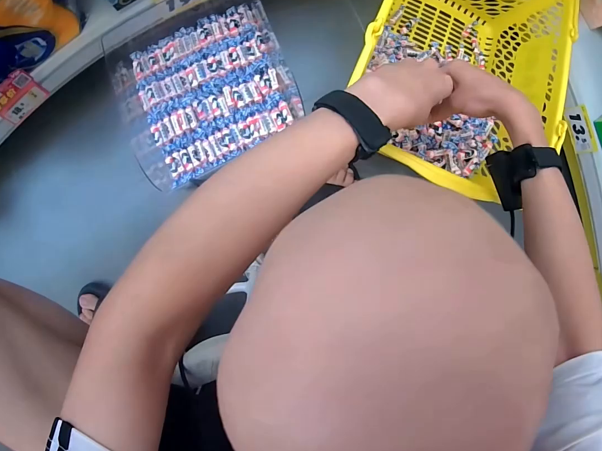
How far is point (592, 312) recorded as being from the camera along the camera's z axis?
0.21 metres

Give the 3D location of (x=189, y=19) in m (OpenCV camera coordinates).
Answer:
(-0.213, -0.363, 0.504)

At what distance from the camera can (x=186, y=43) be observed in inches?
20.05

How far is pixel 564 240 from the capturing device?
0.770 ft

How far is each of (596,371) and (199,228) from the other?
0.32 m

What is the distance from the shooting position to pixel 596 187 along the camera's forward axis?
0.50 meters

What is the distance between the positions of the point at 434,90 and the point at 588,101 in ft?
1.60

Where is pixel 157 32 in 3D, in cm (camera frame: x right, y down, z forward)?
(-27.4, -34.5, 50.7)

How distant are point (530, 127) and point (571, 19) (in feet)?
1.05

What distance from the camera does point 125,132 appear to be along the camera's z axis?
52.7 cm

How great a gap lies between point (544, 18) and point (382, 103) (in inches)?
19.40

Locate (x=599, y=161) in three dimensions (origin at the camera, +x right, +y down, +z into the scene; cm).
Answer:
(59.1, -14.6, 48.5)

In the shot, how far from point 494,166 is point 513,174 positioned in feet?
0.13

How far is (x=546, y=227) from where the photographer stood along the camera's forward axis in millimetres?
251

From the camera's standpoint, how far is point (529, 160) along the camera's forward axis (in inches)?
10.62

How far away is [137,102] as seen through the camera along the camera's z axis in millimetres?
516

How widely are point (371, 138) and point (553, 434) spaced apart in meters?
0.28

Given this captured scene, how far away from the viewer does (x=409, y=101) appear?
10.62 inches
